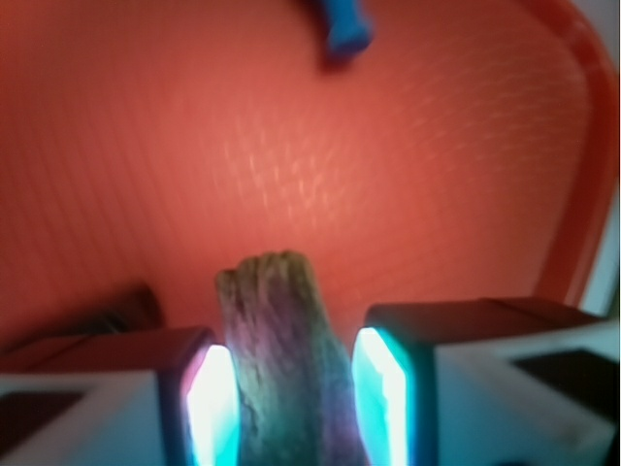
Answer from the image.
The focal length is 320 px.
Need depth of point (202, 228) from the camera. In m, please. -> Roughly 0.132 m.
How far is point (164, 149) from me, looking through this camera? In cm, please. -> Roughly 12.8 cm.
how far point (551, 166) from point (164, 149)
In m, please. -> Roughly 0.188 m.
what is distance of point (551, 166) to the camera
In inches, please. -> Roughly 6.1 in.
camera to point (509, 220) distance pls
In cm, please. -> Roughly 15.3 cm.
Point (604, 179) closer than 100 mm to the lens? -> No.
